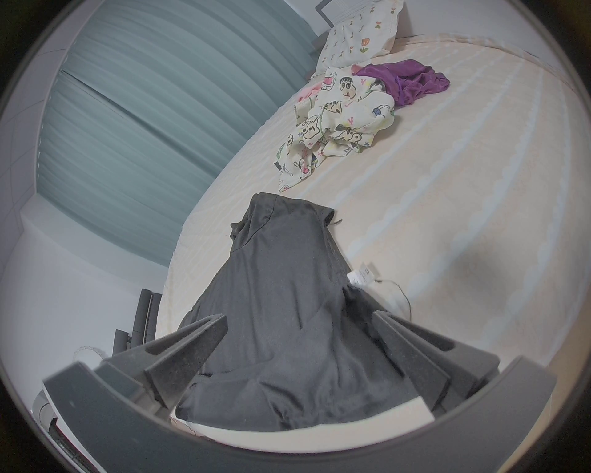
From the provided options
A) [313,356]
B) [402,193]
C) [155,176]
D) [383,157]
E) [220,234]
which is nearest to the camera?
[313,356]

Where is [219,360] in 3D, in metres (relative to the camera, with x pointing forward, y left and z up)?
(0.236, 0.143, -0.232)

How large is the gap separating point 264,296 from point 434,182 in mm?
281

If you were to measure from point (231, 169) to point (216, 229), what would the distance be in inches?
20.92

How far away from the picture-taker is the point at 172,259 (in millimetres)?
999

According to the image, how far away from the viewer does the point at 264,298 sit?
0.239 m

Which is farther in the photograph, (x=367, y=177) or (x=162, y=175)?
(x=162, y=175)

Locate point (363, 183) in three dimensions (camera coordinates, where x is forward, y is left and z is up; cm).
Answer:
(21.6, -10.0, 7.8)

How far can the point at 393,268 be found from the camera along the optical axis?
5.74 inches

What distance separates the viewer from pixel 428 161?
0.159m

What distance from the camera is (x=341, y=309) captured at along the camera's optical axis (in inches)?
5.66

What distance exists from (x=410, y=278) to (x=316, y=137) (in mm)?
262

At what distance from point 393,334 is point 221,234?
51.1 centimetres

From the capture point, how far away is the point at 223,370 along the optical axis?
0.707 feet

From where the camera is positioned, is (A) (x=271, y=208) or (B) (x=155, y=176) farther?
(B) (x=155, y=176)

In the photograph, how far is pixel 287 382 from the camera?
14.0 centimetres

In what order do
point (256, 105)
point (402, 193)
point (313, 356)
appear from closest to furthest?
point (313, 356) → point (402, 193) → point (256, 105)

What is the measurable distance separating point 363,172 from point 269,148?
0.489 metres

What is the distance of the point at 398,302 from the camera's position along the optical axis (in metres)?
0.129

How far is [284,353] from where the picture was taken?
16.1 cm

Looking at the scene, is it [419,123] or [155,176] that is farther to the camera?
[155,176]

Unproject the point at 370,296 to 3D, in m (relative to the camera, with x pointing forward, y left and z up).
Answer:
(0.140, -0.072, -0.058)

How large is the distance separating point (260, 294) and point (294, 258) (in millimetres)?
83
